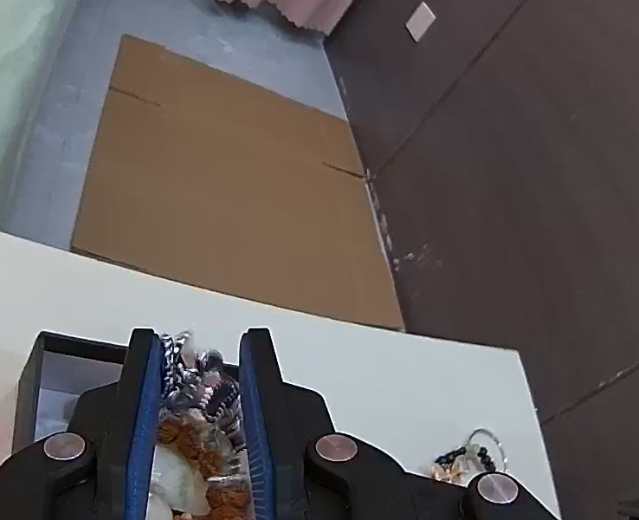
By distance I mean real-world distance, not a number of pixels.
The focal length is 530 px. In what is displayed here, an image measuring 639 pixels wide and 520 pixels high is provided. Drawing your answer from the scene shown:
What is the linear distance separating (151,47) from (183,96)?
0.617ft

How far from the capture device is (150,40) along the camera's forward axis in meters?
1.215

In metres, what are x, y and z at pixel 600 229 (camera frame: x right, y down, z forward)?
(0.462, -0.037, 0.781)

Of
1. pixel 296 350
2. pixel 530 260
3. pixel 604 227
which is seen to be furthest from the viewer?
pixel 530 260

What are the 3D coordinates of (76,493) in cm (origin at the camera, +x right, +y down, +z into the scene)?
(-3.5, 3.7, 7.0)

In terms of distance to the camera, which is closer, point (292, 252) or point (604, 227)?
point (604, 227)

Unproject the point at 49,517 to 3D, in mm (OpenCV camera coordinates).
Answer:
(-35, 37, 61)

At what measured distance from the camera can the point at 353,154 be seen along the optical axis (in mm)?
1412

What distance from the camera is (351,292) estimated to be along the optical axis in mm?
1090

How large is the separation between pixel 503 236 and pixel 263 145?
1.920 ft

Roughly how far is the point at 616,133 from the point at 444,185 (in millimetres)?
420

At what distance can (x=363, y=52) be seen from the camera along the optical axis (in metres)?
1.522

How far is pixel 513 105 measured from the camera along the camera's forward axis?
0.995m

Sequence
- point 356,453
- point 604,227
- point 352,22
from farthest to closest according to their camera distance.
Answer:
point 352,22, point 604,227, point 356,453

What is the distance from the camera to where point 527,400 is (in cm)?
44.3

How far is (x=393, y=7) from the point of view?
1420 millimetres

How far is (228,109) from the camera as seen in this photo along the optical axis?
4.005 feet

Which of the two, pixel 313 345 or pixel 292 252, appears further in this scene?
pixel 292 252

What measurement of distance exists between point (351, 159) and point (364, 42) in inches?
16.21

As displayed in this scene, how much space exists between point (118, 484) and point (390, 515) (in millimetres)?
41

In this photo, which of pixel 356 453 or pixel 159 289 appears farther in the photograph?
pixel 159 289

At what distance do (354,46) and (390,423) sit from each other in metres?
1.448

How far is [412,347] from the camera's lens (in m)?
0.397
